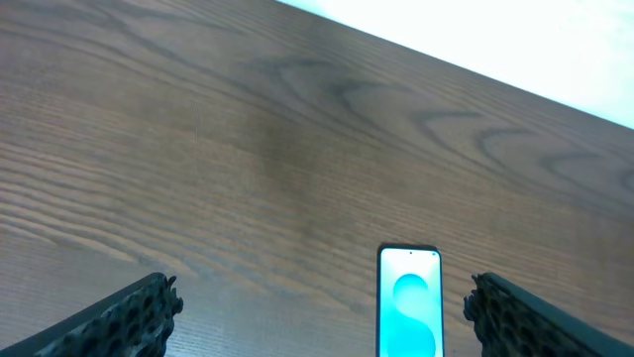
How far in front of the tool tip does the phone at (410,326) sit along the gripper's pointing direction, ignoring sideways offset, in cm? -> 17.0 cm
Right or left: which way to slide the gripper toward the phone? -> right
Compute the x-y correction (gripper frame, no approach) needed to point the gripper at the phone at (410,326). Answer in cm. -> right: 10.0 cm, then down: 22.4 cm
